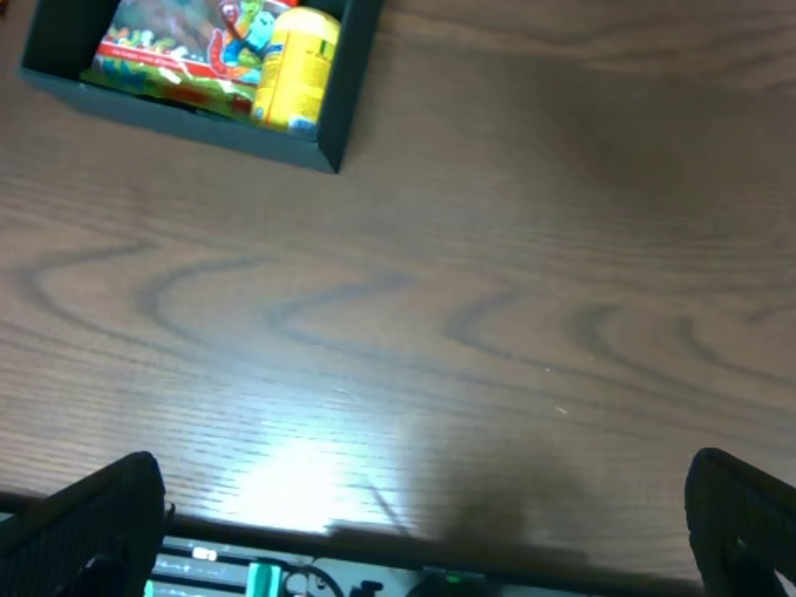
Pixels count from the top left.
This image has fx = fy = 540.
In the direction the gripper is pointing, how far off is the box seen at <68, 25> (cm)?
34.8 centimetres

To line the hand up with the box seen at <68, 25>, how far left or right, and how far up or down (cm)?
24.8 centimetres to the left, then 8.9 centimetres up

